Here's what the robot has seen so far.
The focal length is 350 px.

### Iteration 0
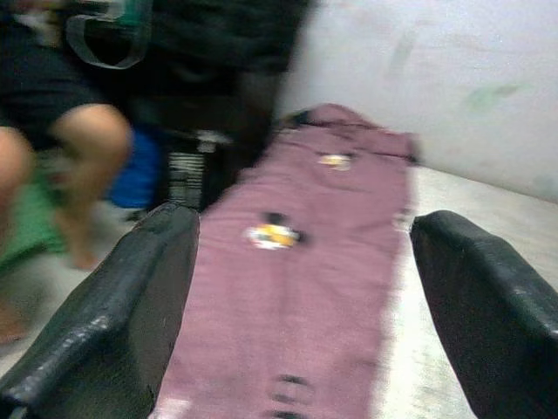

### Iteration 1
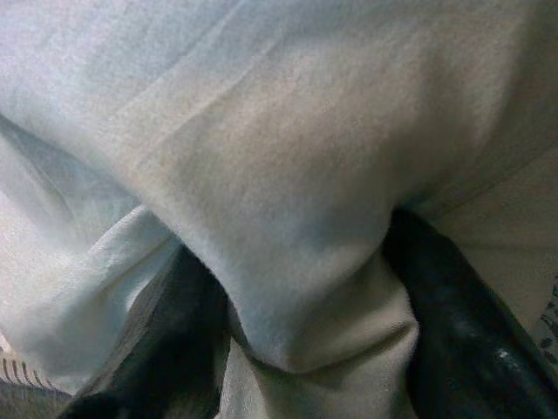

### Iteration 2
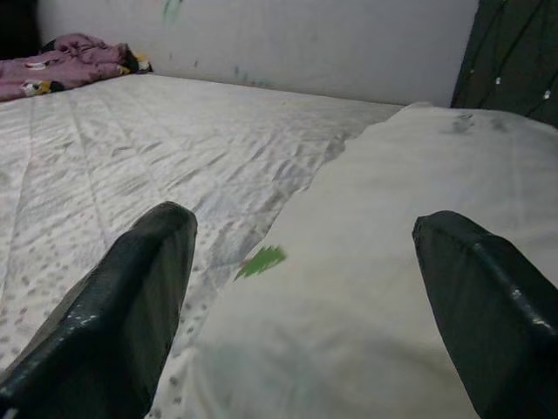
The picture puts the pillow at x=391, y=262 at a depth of 208 millimetres.
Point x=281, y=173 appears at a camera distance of 660 millimetres.
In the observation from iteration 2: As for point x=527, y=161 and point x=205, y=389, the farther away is point x=527, y=161.
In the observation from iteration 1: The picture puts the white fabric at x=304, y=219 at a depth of 56 millimetres.
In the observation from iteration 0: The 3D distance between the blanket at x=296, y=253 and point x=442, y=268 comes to 542 millimetres.
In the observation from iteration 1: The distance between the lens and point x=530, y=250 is 95 millimetres.
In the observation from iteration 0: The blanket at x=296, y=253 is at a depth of 625 millimetres.
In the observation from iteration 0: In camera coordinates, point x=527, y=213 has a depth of 996 millimetres.
